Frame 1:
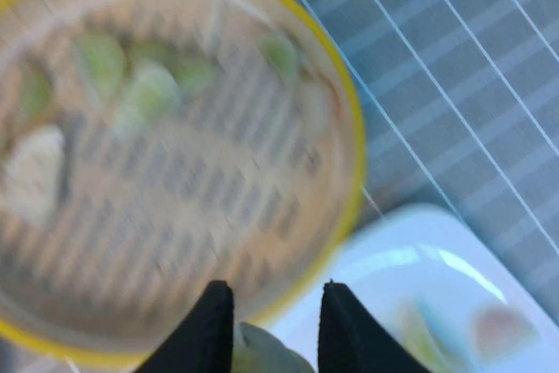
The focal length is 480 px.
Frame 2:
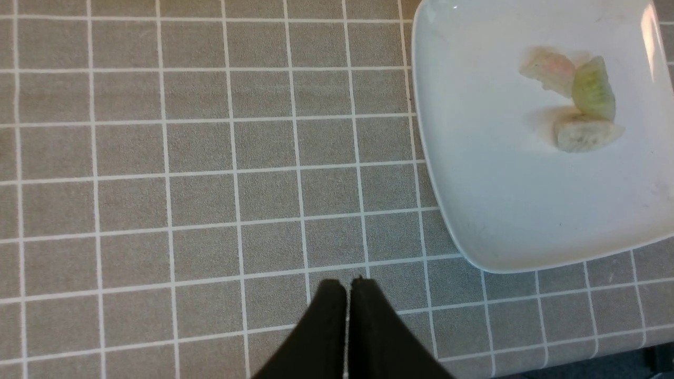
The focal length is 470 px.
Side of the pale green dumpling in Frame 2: right.
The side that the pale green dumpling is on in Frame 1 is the left.
